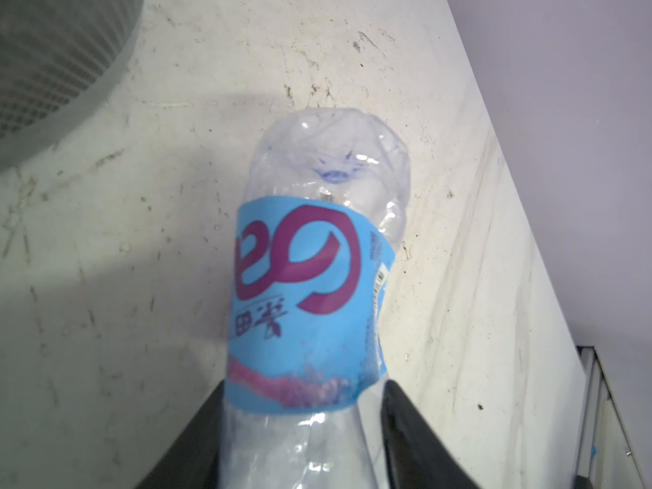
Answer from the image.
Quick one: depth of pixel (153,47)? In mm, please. 115 mm
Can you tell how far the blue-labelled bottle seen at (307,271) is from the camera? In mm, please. 71 mm
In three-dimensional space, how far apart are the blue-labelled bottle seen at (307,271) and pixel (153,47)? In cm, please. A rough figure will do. 12 cm
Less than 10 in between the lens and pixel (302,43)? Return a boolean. true
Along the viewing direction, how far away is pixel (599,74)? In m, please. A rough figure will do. 0.36 m
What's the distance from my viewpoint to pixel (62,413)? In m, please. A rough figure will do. 0.08 m
